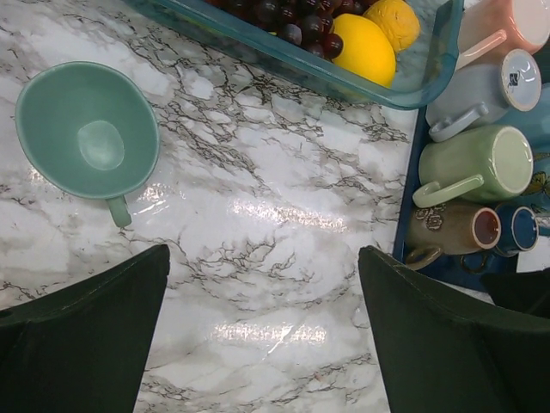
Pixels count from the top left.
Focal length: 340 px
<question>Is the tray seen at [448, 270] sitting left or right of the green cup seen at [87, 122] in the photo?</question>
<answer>right</answer>
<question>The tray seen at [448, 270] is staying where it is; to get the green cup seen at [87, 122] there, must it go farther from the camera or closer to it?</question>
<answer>farther</answer>
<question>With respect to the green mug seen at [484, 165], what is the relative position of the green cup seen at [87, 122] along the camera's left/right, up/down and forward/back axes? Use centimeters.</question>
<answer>left 37.1, up 2.6, back 6.8</answer>
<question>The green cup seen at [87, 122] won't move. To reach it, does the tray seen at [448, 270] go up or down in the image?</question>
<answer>up</answer>
